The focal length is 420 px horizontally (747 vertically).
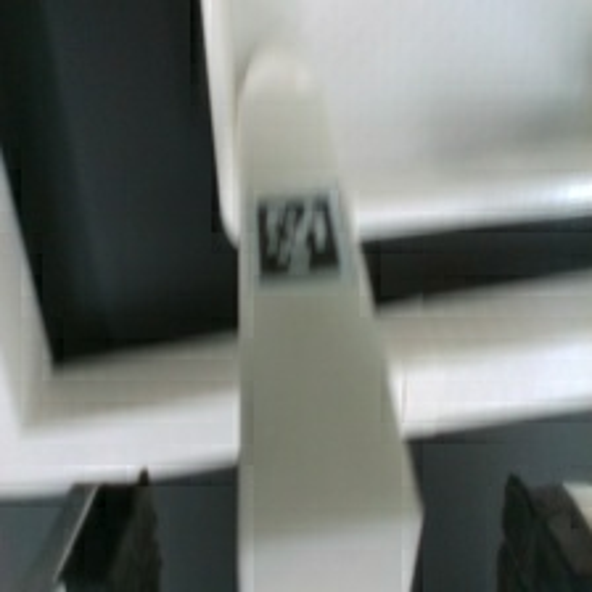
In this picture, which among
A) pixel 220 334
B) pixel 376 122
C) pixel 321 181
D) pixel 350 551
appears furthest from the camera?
pixel 220 334

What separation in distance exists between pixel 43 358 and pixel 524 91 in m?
0.252

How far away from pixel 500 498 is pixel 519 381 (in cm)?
8.0

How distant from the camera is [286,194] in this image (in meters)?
0.119

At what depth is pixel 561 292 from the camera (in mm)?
210

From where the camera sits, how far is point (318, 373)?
0.084 meters

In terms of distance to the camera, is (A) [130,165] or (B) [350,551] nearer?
(B) [350,551]

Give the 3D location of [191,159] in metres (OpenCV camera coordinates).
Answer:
(-0.052, -0.036, 0.201)

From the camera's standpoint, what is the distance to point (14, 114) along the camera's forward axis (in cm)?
19.4

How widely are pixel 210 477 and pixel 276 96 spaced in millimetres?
148

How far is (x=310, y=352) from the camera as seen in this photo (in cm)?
8.7

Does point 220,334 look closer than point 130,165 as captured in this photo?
No

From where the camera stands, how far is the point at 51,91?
19.2 cm

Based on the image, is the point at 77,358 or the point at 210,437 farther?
the point at 77,358

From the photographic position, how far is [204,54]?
18.7 cm

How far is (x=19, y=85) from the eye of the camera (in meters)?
0.191

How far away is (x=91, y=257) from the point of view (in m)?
0.215

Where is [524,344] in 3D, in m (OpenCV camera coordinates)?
(0.104, 0.014, 0.195)

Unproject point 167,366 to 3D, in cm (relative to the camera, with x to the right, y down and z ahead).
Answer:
(-6.9, 2.2, 21.8)

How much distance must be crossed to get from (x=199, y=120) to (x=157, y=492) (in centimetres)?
13.6

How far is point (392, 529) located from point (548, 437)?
0.731ft

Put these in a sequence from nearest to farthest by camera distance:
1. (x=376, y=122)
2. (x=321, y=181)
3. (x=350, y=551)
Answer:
1. (x=350, y=551)
2. (x=321, y=181)
3. (x=376, y=122)

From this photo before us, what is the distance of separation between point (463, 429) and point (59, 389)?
0.733 feet
